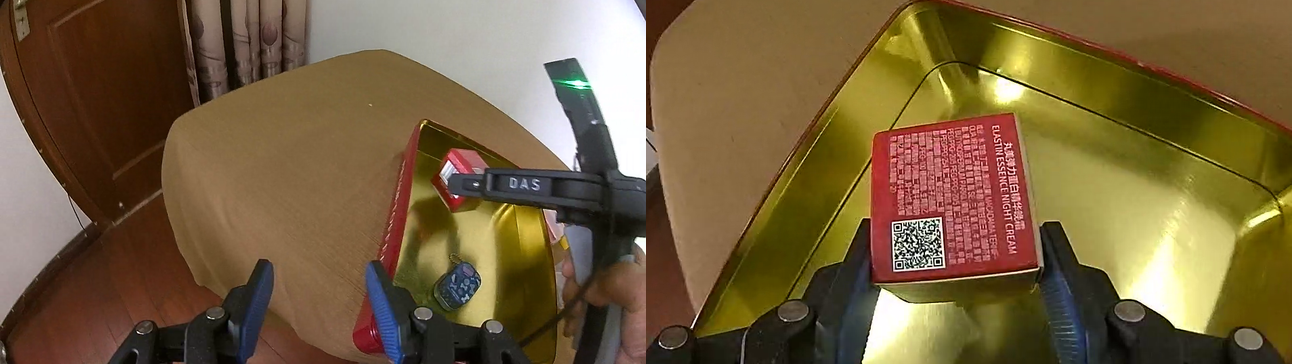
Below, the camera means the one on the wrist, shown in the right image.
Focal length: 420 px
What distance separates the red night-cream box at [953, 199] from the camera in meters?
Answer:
0.103 m
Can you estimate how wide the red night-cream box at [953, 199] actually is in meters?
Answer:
0.040 m
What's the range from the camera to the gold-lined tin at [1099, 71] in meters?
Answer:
0.140 m
